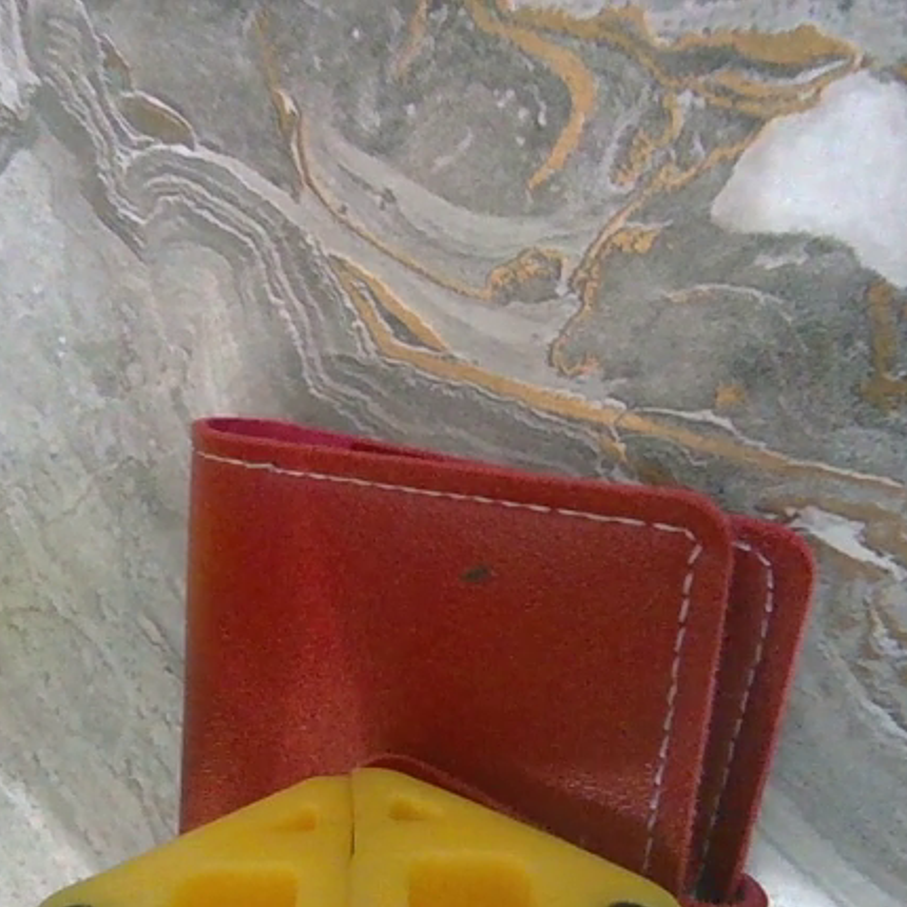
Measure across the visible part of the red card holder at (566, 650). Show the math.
Real size ~ 7.4 cm
Opposite edges: (188, 641), (770, 740)
Apparent size = sqrt((770 - 188)**2 + (740 - 641)**2) = 590 px
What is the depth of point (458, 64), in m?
0.10
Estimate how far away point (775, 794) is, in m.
0.10
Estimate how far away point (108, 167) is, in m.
0.13
